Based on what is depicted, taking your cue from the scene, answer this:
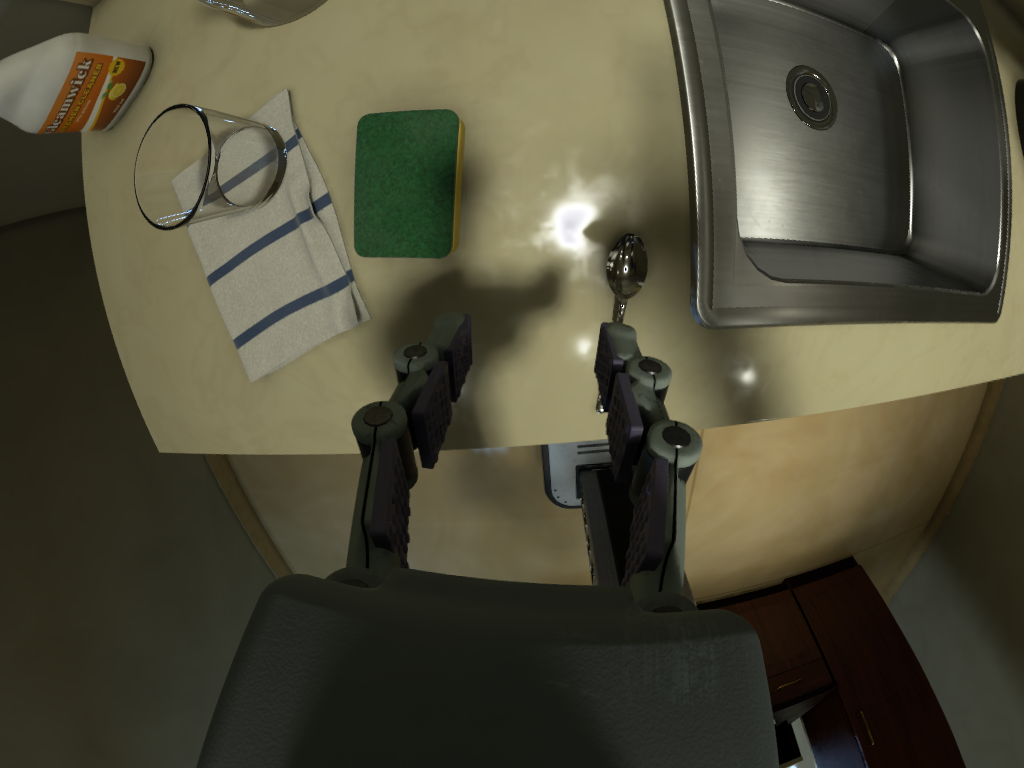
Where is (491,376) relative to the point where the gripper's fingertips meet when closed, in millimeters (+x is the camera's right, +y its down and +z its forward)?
(-23, 1, 160)

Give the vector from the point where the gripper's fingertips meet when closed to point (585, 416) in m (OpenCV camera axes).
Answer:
(0.051, 0.032, 0.172)

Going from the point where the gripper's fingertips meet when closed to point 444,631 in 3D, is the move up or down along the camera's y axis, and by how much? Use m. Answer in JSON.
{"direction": "down", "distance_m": 0.038}

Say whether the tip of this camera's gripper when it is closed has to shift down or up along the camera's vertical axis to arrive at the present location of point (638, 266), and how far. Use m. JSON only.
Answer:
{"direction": "up", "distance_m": 0.075}

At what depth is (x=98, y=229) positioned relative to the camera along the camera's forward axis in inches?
9.51

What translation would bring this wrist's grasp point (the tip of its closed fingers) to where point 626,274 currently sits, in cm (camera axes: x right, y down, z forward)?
(7.2, -7.0, 12.0)

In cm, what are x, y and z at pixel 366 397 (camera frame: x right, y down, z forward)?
(-12.0, 1.1, 31.3)

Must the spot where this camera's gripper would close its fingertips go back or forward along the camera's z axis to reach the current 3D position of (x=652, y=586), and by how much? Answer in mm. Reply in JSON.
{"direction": "back", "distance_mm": 72}

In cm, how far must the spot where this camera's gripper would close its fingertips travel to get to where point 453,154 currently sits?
15.0

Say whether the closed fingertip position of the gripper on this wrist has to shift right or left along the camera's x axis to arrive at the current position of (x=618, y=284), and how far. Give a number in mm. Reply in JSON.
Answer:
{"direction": "right", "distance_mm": 66}

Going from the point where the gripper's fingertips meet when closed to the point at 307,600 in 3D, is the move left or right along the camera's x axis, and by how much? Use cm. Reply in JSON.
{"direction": "left", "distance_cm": 3.6}

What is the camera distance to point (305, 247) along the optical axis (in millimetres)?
257

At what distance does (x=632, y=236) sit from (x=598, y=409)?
134mm

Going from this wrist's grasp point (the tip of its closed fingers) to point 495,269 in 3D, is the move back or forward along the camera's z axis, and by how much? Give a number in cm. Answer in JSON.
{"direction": "forward", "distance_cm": 12.6}

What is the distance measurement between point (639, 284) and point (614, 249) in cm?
3.0

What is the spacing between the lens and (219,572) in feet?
4.360

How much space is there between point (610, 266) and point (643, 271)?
0.023 meters

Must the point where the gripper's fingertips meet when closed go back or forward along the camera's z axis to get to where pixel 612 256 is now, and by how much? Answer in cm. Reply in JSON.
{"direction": "forward", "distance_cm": 11.2}

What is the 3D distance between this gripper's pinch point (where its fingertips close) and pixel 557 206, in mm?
156

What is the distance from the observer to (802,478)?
1.454 meters
